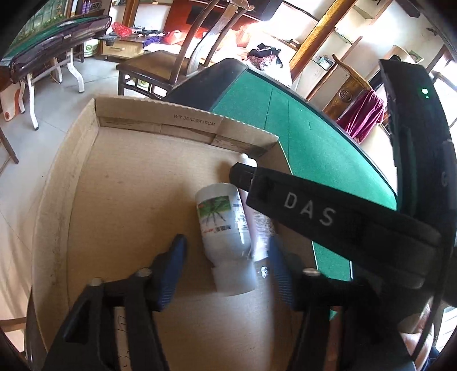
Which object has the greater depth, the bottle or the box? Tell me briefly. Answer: That would be the box.
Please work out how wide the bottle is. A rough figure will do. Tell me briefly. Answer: I'd put it at 3 cm.
